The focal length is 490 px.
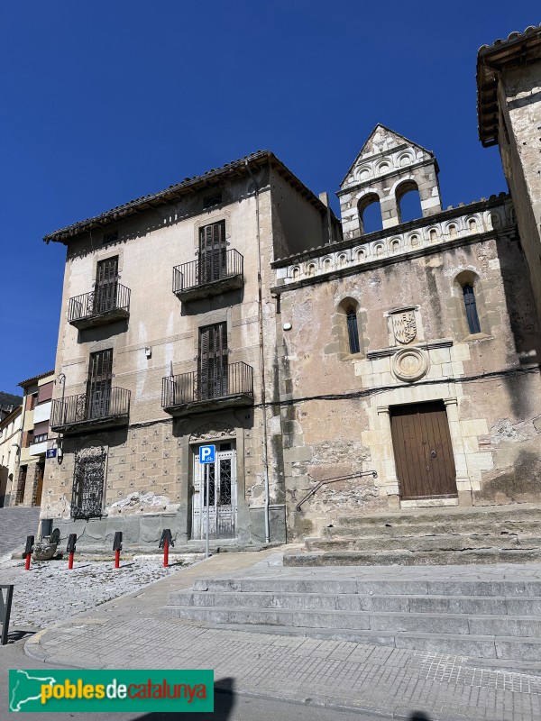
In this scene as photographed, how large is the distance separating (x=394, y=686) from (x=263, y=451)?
9201mm

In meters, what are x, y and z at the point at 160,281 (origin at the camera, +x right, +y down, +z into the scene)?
(-3.75, -2.68, 16.66)

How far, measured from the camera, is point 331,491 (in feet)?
40.5

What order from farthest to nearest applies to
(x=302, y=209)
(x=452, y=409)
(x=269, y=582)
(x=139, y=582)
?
1. (x=302, y=209)
2. (x=452, y=409)
3. (x=139, y=582)
4. (x=269, y=582)

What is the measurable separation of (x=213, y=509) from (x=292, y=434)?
10.5 feet

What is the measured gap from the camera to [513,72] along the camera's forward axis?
938 centimetres

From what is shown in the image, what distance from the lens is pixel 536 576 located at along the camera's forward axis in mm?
5887

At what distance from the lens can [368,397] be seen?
1241 cm

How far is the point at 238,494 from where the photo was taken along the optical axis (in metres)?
13.4

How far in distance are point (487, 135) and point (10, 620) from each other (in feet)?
45.2

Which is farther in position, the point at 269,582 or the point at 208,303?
the point at 208,303

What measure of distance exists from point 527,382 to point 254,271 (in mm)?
8118

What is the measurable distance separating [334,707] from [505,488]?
26.2ft

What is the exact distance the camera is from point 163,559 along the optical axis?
40.7 ft

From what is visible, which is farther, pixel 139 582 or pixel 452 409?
pixel 452 409

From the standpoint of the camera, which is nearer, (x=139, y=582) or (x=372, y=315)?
(x=139, y=582)

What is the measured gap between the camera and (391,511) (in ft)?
36.5

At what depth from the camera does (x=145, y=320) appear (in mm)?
16500

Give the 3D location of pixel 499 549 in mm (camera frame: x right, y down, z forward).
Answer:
(3461, 2849, 7391)

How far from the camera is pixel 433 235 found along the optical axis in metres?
12.6

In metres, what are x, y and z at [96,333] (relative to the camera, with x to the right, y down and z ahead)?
(-6.20, -0.95, 17.50)

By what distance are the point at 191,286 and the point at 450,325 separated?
7914 mm

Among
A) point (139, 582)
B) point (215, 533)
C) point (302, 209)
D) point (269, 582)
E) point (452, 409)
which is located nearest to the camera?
point (269, 582)
